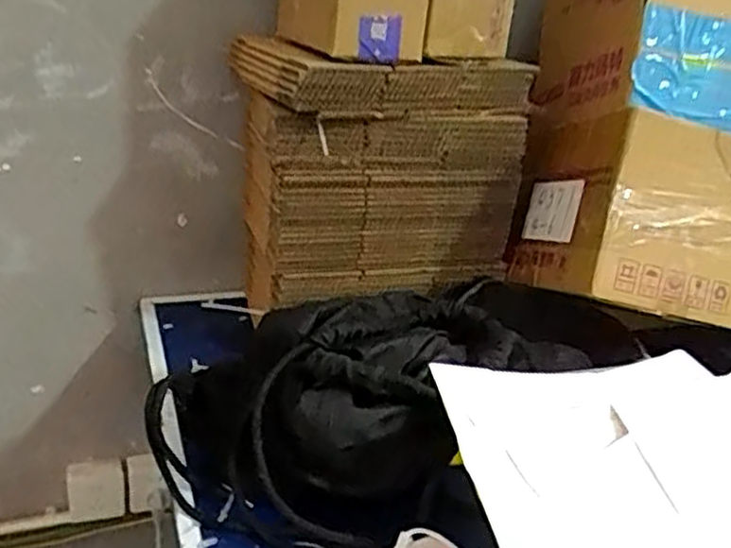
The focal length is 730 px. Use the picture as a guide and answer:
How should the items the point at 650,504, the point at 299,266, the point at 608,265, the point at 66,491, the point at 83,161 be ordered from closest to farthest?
the point at 650,504 → the point at 608,265 → the point at 299,266 → the point at 83,161 → the point at 66,491

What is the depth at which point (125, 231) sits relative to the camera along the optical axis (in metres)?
1.088

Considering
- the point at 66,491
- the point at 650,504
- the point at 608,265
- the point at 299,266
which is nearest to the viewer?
the point at 650,504

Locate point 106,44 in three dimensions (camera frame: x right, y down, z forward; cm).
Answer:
(-35.4, -31.4, 99.4)

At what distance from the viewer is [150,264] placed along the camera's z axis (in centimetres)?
110.8

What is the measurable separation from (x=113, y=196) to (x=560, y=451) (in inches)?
29.51

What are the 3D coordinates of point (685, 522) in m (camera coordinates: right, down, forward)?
(0.238, 0.185, 0.555)

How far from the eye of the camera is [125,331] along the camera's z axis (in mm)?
1129

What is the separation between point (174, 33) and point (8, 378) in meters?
0.569

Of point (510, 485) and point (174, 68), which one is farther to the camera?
point (174, 68)

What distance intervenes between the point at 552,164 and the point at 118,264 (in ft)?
2.155

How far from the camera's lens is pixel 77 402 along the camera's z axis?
114.8 centimetres

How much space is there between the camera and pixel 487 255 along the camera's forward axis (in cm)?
101.1

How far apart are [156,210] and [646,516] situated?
79.7 centimetres

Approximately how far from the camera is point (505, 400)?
665 mm

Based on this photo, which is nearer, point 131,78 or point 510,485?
point 510,485

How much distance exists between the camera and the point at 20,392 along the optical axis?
1.108 meters

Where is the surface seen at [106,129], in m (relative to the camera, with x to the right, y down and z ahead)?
(-0.369, -0.205, 1.036)

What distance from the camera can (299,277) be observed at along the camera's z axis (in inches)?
37.04

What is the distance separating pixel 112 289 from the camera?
1106 millimetres

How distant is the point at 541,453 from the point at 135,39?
761 mm

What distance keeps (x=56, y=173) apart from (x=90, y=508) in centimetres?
57.3

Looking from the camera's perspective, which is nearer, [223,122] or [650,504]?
[650,504]
